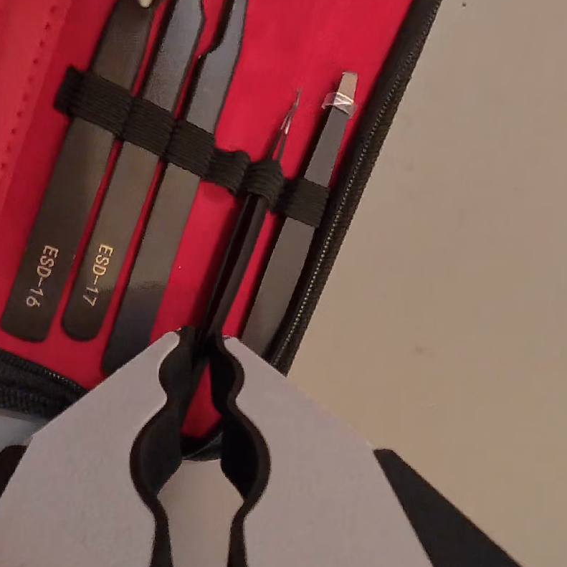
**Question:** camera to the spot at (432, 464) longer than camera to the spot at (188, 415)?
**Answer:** yes

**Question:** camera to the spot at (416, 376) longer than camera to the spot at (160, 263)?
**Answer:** yes

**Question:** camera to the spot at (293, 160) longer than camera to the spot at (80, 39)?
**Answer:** yes

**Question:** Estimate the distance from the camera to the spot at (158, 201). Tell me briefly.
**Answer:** Close to 14.9 cm.

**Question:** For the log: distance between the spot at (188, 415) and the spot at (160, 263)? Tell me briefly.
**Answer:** Just about 4.3 cm.

